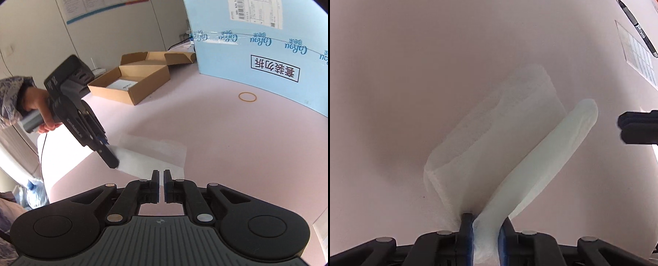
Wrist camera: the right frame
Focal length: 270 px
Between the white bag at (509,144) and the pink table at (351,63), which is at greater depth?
the white bag
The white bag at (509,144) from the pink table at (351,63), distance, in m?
0.114 m
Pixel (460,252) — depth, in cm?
9.6 cm
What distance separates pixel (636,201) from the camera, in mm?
284 mm
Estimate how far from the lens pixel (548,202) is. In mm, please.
201 mm
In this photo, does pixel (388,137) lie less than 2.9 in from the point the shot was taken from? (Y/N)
N
